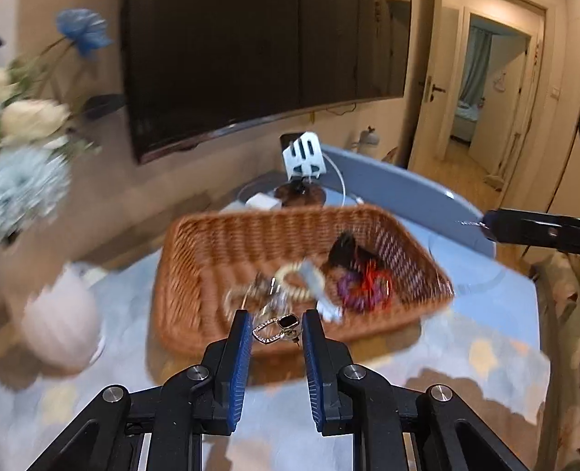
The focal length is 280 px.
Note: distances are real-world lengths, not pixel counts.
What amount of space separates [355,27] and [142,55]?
444 millimetres

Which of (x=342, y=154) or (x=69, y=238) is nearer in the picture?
(x=69, y=238)

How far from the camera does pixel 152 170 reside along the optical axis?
36.1cm

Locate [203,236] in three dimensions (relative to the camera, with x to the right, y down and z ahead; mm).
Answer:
(-106, 1, 338)

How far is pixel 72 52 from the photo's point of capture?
0.600 ft

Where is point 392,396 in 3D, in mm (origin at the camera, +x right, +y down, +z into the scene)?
(29, 44, 65)

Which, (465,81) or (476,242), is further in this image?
(465,81)

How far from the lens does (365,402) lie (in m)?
0.064

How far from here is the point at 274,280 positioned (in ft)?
0.991

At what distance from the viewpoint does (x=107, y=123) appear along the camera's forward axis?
10.67 inches

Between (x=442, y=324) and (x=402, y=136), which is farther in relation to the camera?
(x=402, y=136)

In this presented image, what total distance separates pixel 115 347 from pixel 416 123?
1776mm

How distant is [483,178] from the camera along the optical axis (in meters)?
2.907

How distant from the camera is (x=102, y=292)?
0.936 feet

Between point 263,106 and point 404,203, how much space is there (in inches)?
11.83

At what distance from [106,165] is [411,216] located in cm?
49.3

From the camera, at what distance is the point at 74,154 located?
0.187 metres
